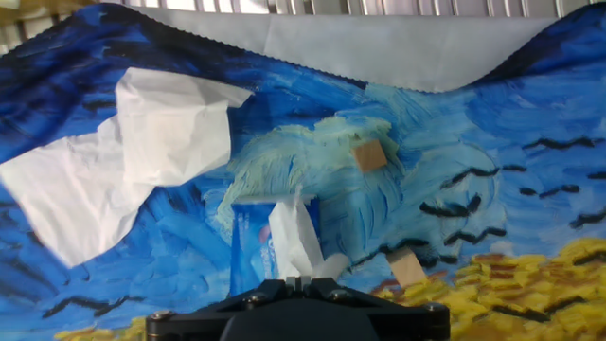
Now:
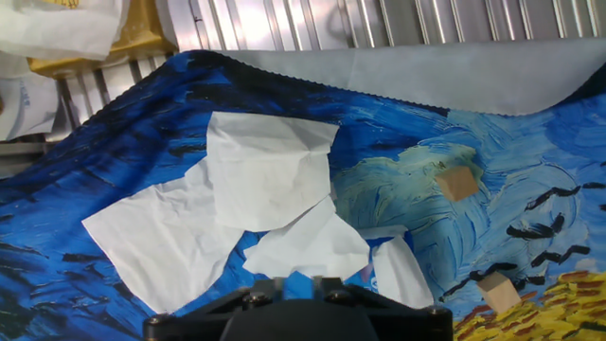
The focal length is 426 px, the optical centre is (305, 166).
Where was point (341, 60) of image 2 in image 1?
[257, 24]
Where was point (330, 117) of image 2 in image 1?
[248, 83]
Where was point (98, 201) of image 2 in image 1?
[15, 149]
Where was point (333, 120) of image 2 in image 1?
[251, 86]
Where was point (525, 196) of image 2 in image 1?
[442, 174]
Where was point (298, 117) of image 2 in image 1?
[213, 79]
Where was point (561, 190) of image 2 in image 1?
[479, 171]
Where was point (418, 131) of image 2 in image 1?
[336, 102]
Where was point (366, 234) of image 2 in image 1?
[274, 200]
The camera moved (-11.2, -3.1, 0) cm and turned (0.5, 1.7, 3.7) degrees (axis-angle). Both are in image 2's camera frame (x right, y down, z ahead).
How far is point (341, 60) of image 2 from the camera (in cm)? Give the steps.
In image 1: (257, 24)
Lens distortion: small
Without the rotation = (257, 24) rotated by (-0.5, -1.7, -3.7) degrees = (235, 31)
Parallax in x = 235 − 341 = -106 px
Pixels from centre = 235 − 305 = -70 px
Depth = (focal length × move right − pixels from centre × move ahead) / parallax = (426 × (-11.2) − (-70) × 0) / (-106) = (-4771.2 − 0) / (-106) = -4771.2 / (-106) = 45.0 cm
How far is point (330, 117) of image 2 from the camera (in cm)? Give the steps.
In image 1: (248, 83)
Lens distortion: small
Without the rotation = (248, 83) rotated by (-0.5, -1.7, -3.7) degrees = (230, 91)
Parallax in x = 230 − 330 = -100 px
Pixels from centre = 230 − 305 = -75 px
Depth = (focal length × move right − pixels from centre × move ahead) / parallax = (426 × (-11.2) − (-75) × 0) / (-100) = (-4771.2 − 0) / (-100) = -4771.2 / (-100) = 47.7 cm
